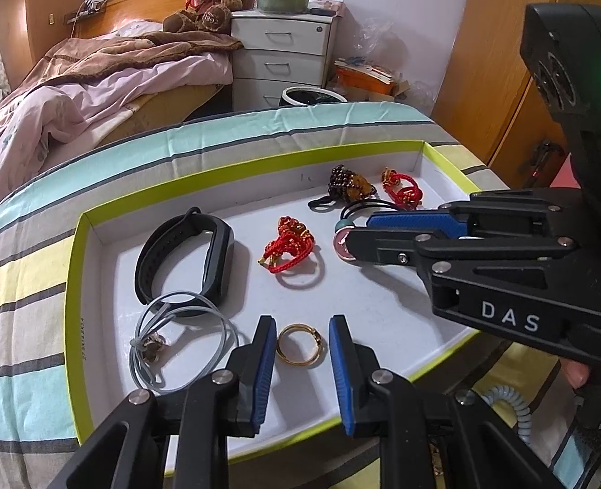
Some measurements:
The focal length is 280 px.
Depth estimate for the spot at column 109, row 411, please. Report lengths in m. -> 0.091m
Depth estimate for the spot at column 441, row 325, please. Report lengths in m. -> 0.144m
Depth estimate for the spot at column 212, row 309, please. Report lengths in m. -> 0.123m
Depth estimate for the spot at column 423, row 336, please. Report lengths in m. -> 0.140m
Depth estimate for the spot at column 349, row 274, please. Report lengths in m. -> 0.162m
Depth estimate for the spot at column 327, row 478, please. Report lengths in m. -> 0.092m
